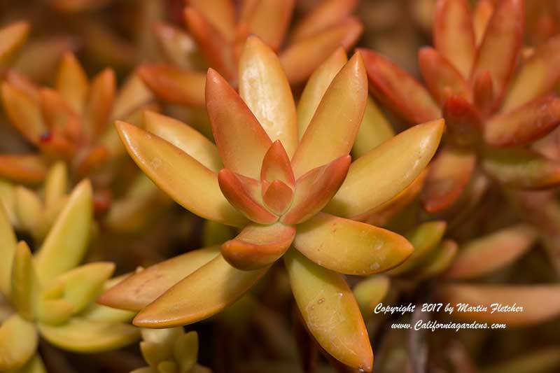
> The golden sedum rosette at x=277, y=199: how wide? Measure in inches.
Roughly 2.6 inches.
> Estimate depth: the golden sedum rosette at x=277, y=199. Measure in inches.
Roughly 9.2 inches.
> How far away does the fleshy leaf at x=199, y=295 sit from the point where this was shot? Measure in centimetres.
Roughly 23.0 centimetres.
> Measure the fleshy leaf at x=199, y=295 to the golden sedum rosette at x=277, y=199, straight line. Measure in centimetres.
Roughly 2.5 centimetres.
